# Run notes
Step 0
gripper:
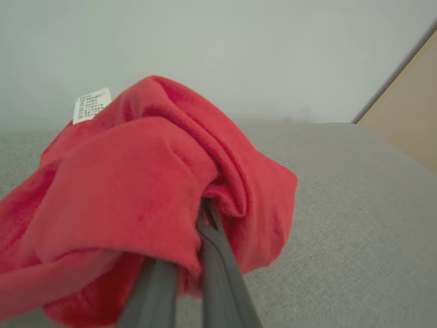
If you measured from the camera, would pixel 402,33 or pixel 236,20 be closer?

Pixel 236,20.

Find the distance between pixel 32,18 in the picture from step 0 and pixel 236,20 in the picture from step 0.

28.7 cm.

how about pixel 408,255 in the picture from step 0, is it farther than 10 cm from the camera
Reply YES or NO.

YES.

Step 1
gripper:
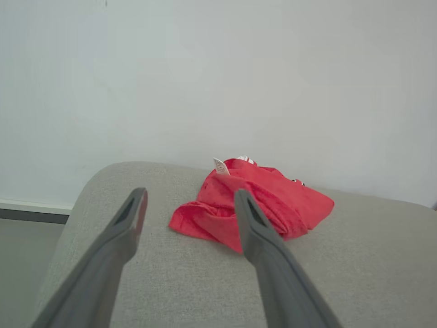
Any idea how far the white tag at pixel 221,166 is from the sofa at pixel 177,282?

16.6 cm.

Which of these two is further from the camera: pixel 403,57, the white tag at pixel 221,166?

Pixel 403,57.

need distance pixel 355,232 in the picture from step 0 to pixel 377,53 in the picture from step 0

61.5 cm.

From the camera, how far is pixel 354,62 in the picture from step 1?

59.9 cm.

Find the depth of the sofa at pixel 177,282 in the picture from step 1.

22.4 cm.

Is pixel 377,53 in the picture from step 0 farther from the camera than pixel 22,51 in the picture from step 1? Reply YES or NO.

YES.

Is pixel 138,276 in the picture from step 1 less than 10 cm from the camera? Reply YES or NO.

NO.

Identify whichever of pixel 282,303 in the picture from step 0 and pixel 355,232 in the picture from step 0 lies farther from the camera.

Pixel 355,232 in the picture from step 0.

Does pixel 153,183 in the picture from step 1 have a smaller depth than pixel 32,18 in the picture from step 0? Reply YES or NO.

NO.

